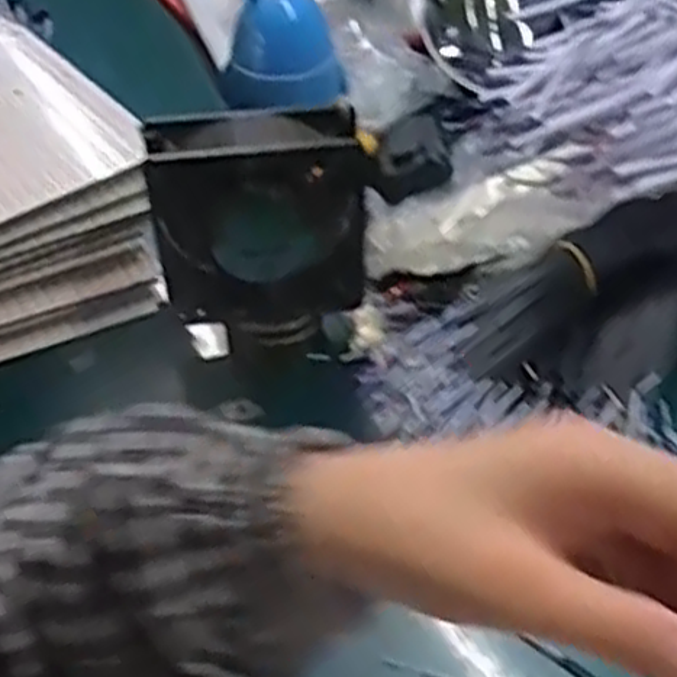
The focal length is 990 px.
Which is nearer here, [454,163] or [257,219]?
[257,219]

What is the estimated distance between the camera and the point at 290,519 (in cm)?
27.9

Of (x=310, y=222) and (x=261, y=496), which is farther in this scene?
(x=310, y=222)

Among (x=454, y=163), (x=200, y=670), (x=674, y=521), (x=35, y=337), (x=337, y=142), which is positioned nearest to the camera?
(x=674, y=521)

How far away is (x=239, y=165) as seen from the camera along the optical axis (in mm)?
541

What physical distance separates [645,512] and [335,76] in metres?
0.496

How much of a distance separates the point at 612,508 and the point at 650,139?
435 millimetres

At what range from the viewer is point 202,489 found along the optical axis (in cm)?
29.1

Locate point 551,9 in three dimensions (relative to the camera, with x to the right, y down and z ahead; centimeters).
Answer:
(16.6, -25.2, 80.5)

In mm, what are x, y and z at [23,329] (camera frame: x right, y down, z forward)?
(-200, -4, 634)

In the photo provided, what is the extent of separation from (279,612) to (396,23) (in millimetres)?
637

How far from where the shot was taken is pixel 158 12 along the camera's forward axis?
1.028 m

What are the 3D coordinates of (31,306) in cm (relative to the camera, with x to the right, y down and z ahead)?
(-19.4, -1.9, 63.2)

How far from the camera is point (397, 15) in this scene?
2.738ft

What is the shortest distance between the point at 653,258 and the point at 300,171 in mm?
205

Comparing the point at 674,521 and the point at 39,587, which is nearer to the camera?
the point at 674,521

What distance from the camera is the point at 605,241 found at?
0.575 m

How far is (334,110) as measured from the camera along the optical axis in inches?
22.07

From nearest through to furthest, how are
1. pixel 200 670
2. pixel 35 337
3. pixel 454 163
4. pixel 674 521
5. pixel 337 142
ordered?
pixel 674 521, pixel 200 670, pixel 337 142, pixel 35 337, pixel 454 163

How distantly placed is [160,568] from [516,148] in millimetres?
490

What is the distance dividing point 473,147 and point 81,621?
50.3 cm

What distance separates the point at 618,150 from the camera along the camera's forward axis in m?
0.654

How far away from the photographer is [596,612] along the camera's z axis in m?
0.264
